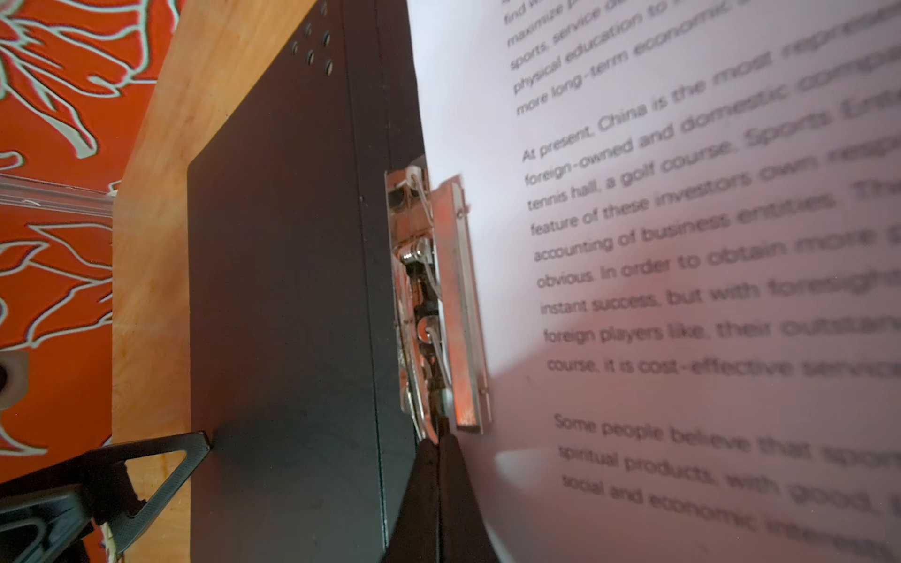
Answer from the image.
Next: overall length of the metal spine clip at (442,372).
80 millimetres
Of the metal spine clip at (442,372) and the printed page at (671,143), which lies nearer to the camera?
the printed page
